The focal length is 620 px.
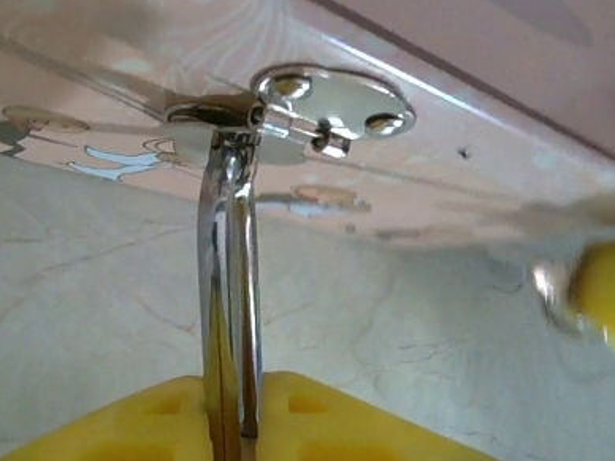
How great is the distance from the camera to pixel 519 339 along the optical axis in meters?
0.246

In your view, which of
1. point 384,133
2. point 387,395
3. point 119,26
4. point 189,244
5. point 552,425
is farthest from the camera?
point 552,425

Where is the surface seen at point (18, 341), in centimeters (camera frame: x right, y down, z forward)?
(-5.6, 2.2, 11.7)

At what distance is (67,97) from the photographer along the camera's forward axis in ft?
0.258

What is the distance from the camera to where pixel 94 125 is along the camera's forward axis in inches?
3.54

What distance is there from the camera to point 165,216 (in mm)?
142

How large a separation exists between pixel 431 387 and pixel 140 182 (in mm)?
120

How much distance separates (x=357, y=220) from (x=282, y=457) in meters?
0.091

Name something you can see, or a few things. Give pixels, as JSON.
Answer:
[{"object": "key", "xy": [555, 295]}]

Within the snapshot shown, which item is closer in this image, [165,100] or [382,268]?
[165,100]

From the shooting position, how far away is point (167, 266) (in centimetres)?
14.2

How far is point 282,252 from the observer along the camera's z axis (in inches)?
6.60

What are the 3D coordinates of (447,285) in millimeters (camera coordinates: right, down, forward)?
(46, 18, 218)

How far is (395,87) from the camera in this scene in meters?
0.071

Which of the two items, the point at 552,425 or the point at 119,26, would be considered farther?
the point at 552,425

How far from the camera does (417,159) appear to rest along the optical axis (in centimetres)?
9.7

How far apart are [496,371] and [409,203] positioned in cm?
12.6
